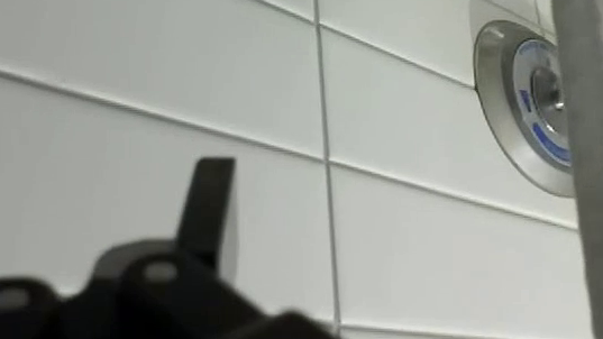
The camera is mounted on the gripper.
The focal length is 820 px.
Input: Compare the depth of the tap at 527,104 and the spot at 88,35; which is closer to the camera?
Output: spot at 88,35
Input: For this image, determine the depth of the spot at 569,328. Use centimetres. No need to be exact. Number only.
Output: 48
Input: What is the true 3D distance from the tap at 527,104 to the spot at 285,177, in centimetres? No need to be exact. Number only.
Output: 21
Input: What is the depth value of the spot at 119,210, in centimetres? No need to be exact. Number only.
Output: 30
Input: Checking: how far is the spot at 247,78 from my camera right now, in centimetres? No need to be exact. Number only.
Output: 37
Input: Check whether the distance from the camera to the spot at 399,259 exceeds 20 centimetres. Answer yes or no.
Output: yes
